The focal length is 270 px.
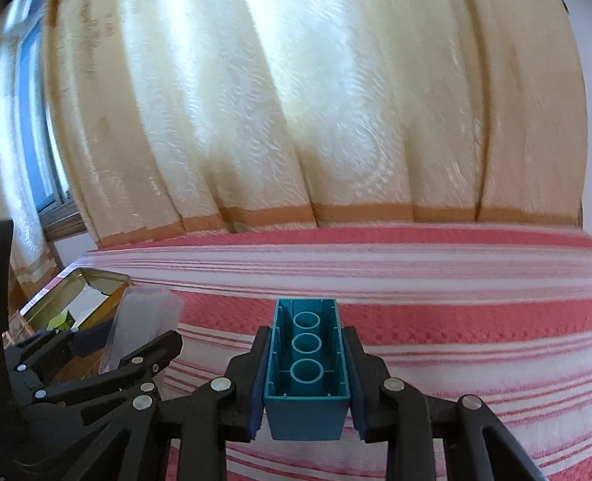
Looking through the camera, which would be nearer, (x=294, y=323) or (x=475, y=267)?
(x=294, y=323)

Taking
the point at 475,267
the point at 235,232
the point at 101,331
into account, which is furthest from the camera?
the point at 235,232

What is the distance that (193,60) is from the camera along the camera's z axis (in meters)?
0.348

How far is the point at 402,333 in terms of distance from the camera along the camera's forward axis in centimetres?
19.4

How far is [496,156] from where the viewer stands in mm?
283

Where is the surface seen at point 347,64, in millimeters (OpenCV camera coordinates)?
(63, -228, 280)

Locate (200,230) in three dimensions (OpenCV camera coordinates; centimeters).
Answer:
(-17.6, -2.0, 46.7)

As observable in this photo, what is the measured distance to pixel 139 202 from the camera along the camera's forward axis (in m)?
0.463

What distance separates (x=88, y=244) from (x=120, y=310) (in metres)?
0.693

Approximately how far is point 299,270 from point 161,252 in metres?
0.281

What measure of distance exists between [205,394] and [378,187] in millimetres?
352

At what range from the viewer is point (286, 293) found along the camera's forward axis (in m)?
0.274

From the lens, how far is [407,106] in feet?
0.999

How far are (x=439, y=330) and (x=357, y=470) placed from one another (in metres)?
0.132

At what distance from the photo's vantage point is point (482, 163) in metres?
0.305

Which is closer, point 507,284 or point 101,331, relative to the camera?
point 101,331

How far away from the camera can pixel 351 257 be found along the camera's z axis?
1.040 feet
